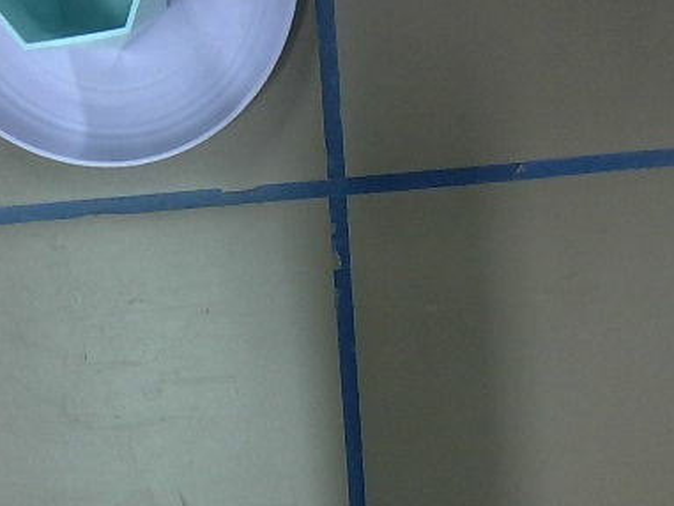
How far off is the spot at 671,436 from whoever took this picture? 0.502 m
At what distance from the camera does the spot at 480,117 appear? 0.466 m
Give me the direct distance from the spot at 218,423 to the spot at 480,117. 0.231 m
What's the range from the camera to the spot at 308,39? 0.452 m
